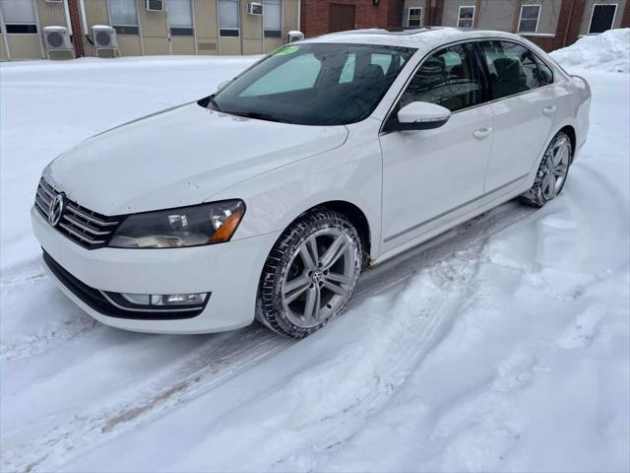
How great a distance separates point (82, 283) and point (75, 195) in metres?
0.44

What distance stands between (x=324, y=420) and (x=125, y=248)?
1.20 metres

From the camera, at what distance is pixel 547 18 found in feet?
74.3

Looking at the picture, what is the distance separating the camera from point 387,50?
3385 millimetres

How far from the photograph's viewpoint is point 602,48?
40.0ft

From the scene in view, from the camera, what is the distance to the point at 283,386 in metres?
2.50

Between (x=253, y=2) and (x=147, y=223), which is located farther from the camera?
(x=253, y=2)

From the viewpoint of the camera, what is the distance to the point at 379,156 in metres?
2.91

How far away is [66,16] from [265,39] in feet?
24.2

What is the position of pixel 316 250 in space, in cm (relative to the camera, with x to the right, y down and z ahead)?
(1, 8, 276)

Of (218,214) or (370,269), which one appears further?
(370,269)

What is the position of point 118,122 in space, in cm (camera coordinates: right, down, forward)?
(-274, -159, 708)

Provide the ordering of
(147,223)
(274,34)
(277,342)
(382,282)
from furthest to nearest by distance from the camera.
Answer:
(274,34) → (382,282) → (277,342) → (147,223)

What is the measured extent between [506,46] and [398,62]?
1.31m

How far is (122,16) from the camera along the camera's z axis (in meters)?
17.9

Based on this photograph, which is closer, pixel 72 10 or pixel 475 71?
pixel 475 71

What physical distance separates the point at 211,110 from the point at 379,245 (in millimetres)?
1494

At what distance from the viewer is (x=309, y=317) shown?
2855mm

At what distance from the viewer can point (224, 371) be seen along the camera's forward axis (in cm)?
264

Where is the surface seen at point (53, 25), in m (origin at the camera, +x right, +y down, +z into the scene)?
(-8.64, -6.98, 16.80)

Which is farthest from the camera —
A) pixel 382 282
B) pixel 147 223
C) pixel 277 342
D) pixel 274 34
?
pixel 274 34

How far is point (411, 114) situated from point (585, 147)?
435 centimetres

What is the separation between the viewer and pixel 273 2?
20.5 m
